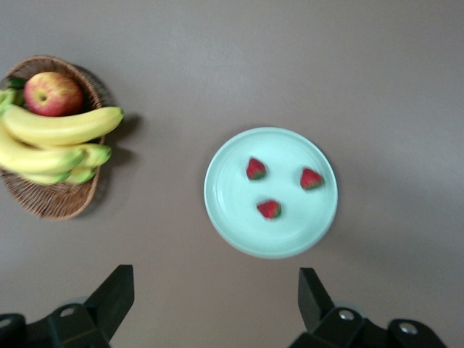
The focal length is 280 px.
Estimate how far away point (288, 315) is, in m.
0.48
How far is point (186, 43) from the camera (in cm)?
42.4
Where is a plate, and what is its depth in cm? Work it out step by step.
Pixel: (232, 217)
Opposite edges: (204, 193), (337, 193)
Span in pixels = 337 - 204 = 133 px
Actual span ≈ 19.9 cm
Distance = focal length × actual span / span in pixels = 280 × 19.9 / 133 = 41.9 cm
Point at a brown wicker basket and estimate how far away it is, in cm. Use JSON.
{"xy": [54, 203], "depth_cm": 51.7}
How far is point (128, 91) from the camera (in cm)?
45.8
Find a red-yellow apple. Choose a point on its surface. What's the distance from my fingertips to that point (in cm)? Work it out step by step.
Where the fingertips would meet: pixel (216, 283), depth ≈ 16.4 cm
Red-yellow apple: pixel (53, 94), depth ≈ 41.1 cm
Forward = object depth - fingertip depth = 41.1 - 16.4 = 24.7 cm
Right of the fingertips ≈ -25.7 cm
Down from the fingertips ≈ -18.4 cm
Distance = √(forward² + right² + down²) = √(24.7² + (-25.7)² + (-18.4)²) = 40.1 cm
